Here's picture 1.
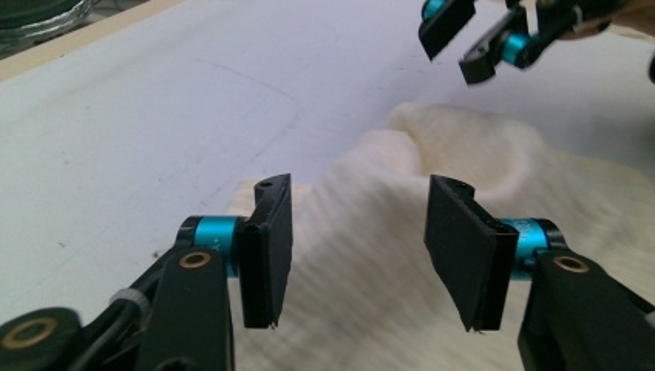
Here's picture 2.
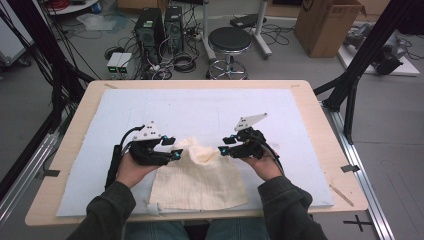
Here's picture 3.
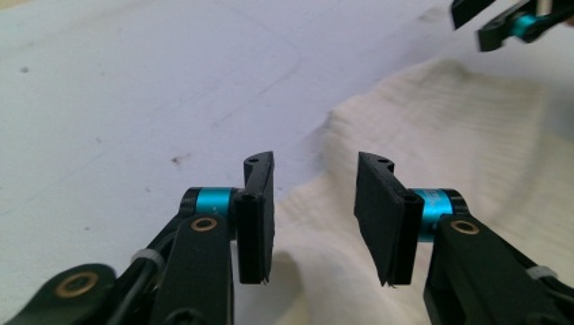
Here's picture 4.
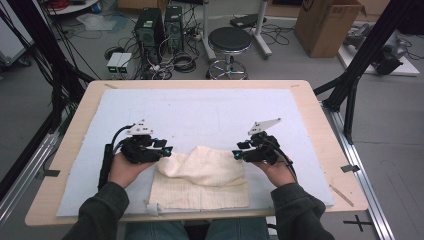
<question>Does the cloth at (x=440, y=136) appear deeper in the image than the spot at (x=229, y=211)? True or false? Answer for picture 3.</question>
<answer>True.</answer>
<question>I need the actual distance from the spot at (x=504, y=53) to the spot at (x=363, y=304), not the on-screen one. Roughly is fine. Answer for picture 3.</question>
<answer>approx 33 centimetres</answer>
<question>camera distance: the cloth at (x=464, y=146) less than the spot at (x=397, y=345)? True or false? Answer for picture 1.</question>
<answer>False.</answer>
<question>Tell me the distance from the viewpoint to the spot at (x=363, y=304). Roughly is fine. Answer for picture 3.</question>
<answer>Roughly 17 centimetres.</answer>
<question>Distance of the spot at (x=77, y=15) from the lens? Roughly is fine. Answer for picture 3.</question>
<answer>28 centimetres.</answer>
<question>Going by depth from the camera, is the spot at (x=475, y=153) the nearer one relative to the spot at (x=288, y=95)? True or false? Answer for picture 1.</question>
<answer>True.</answer>
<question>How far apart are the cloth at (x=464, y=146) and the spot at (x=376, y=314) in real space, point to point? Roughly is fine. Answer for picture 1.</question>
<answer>I'd say 14 centimetres.</answer>
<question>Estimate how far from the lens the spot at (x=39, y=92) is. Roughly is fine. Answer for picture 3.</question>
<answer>Depth: 22 centimetres.</answer>
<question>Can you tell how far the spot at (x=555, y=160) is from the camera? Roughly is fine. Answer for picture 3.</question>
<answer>Maybe 25 centimetres.</answer>
